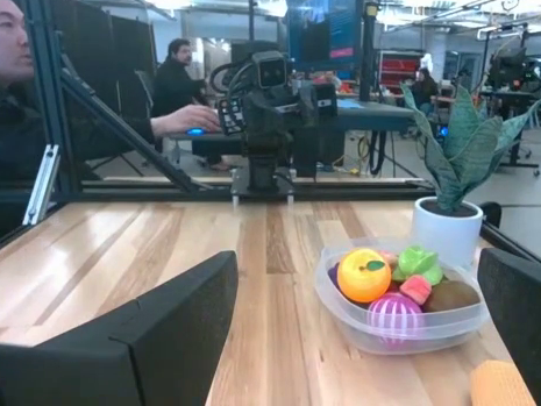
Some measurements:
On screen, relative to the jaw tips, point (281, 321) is lower.
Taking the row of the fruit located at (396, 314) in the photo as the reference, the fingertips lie above it.
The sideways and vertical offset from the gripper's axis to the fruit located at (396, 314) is 2 in right and 6 in down.
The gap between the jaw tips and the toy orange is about 10 in.
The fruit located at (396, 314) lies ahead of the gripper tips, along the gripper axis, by 7 in.
